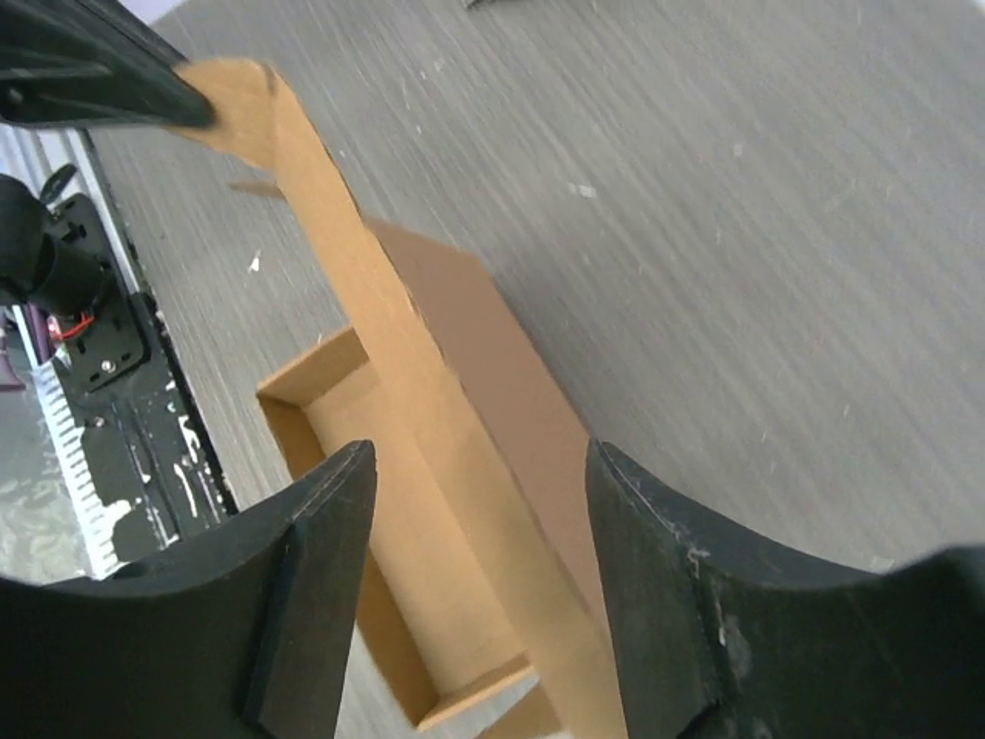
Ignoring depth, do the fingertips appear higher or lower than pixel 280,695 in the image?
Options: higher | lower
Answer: higher
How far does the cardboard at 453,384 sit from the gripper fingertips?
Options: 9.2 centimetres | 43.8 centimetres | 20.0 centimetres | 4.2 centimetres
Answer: 4.2 centimetres
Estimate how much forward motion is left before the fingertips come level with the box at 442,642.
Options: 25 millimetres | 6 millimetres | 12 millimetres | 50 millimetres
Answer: 50 millimetres
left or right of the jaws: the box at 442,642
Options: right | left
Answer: left
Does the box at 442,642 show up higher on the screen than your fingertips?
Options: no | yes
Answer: no
